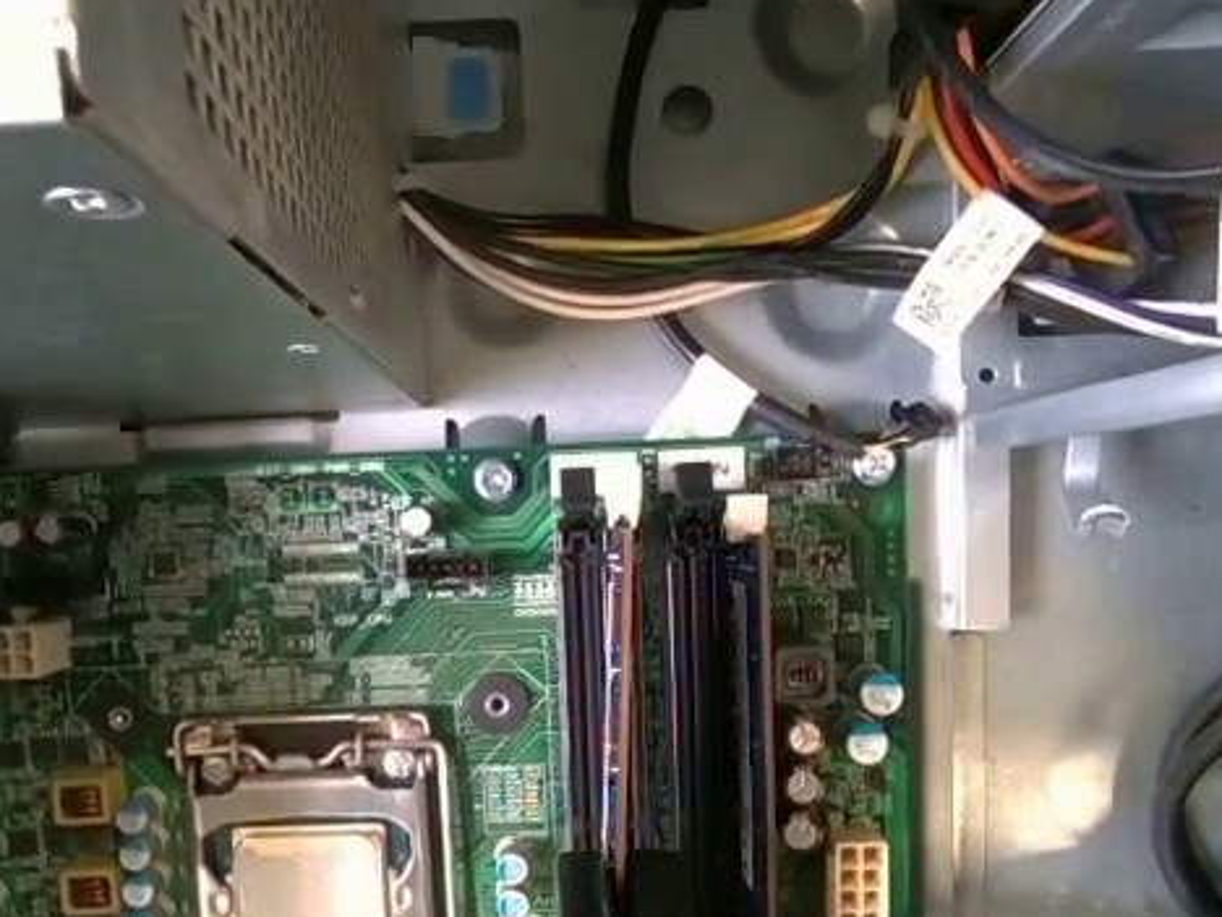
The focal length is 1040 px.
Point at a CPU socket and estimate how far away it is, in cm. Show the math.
Position in the image: (325, 821)
Edges: (200, 871), (456, 836)
Apparent size = sqrt((456 - 200)^2 + (871 - 836)^2) = 258 px
Physical size: about 5.1 cm
Distance from the camera = focal length * physical size / apparent size = 1040 * 5.1 / 258 = 20.6 cm
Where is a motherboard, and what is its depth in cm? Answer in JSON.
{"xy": [95, 756], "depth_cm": 20.4}
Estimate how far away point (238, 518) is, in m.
0.20
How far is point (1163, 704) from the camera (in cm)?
21.7
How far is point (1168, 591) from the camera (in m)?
0.21
